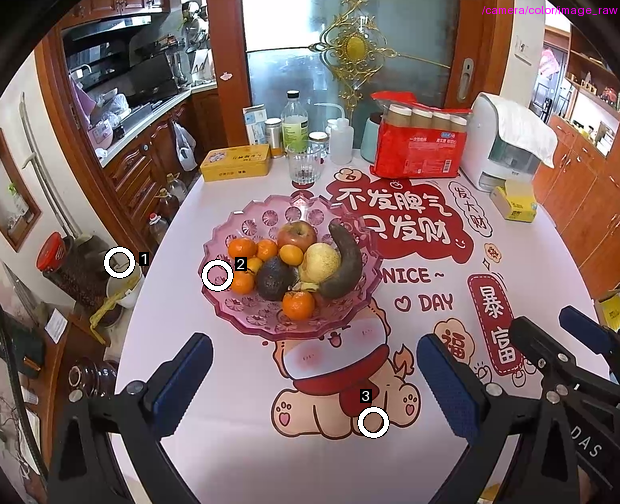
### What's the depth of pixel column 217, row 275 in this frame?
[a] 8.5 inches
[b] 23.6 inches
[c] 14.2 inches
c

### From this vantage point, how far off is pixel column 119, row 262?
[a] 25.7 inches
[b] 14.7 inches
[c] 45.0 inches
c

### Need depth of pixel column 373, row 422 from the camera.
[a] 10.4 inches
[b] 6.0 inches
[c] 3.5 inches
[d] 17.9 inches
a

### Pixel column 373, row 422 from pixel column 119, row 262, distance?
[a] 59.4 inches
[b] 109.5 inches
a

